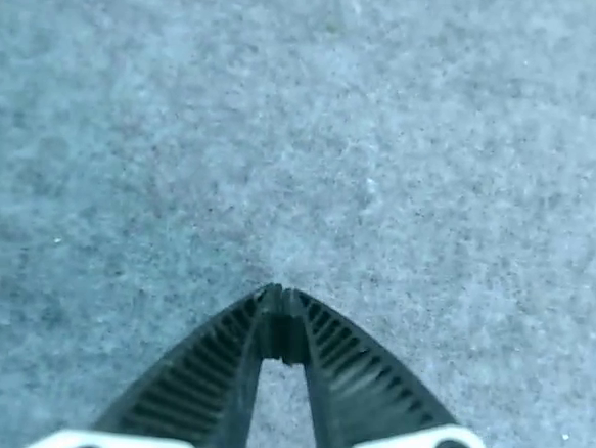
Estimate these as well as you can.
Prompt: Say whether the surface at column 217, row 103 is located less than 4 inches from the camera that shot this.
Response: no

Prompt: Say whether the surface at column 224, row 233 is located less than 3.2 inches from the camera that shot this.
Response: no

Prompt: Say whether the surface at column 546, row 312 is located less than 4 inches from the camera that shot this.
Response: no

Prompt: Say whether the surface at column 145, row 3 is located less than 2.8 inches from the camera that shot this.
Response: no

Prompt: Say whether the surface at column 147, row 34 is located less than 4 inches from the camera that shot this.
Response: no

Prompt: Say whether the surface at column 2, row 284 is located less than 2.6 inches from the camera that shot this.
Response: no

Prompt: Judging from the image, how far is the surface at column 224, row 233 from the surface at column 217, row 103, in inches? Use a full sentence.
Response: The vector from the surface at column 224, row 233 to the surface at column 217, row 103 has a length of 1.8 inches.

